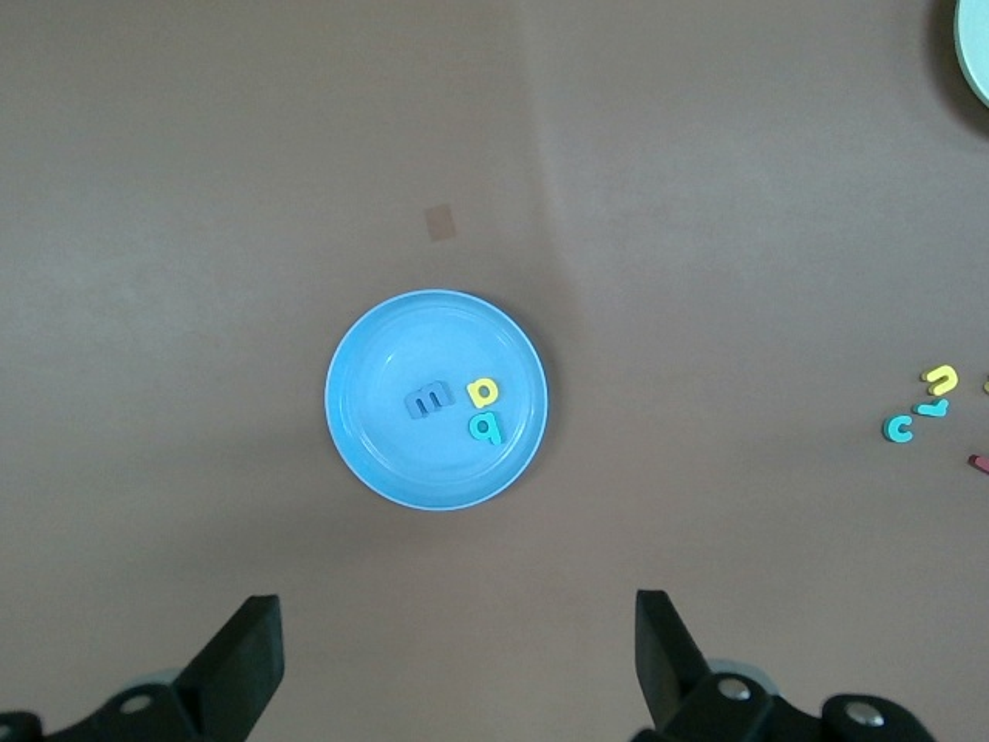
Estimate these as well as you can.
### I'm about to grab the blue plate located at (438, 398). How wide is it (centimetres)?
About 19.8 cm.

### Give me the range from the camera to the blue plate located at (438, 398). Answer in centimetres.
About 54.7 cm.

